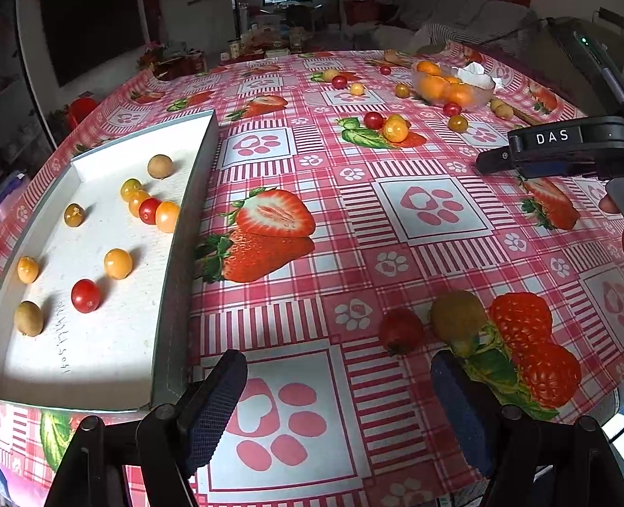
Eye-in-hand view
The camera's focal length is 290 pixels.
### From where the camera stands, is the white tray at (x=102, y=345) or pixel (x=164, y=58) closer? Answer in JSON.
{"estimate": "white tray at (x=102, y=345)"}

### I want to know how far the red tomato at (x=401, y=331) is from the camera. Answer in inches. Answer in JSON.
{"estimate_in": 4.7}

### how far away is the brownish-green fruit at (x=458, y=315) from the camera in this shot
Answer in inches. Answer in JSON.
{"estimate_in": 4.8}

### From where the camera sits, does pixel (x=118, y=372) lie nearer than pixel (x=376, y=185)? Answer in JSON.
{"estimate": true}

